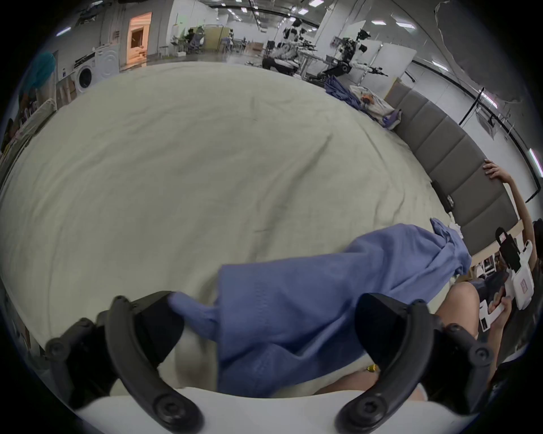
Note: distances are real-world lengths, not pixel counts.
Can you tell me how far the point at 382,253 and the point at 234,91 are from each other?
1.392ft

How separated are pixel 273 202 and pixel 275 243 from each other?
0.04m

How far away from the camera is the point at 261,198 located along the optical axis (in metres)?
0.15

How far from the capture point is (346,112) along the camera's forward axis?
49.5cm

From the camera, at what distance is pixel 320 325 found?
8.7cm

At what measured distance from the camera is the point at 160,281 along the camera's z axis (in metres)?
0.09

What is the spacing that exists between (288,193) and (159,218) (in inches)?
5.01

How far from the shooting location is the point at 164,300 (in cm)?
6.5

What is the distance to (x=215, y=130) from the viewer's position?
0.19 m

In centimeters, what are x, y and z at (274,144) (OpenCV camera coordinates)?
(0.5, -10.3, 21.1)

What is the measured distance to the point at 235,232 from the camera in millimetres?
129

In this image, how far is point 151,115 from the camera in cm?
18.2

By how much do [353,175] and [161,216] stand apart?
0.27m

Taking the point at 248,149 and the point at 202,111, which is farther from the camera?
the point at 202,111

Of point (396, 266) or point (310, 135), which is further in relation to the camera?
point (310, 135)

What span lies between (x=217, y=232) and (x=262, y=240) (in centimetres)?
3.8

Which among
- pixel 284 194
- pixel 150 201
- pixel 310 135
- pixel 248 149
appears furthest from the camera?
pixel 310 135

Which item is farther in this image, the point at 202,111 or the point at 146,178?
the point at 202,111

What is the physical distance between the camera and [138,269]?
8.9cm

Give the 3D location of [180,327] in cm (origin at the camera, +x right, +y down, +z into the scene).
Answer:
(-5.3, 6.4, 7.0)

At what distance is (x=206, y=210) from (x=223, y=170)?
53mm

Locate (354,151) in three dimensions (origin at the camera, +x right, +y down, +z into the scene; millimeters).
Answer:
(178, -142, 295)

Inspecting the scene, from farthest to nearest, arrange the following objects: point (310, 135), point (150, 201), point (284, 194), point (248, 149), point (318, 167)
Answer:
point (310, 135) → point (318, 167) → point (248, 149) → point (284, 194) → point (150, 201)
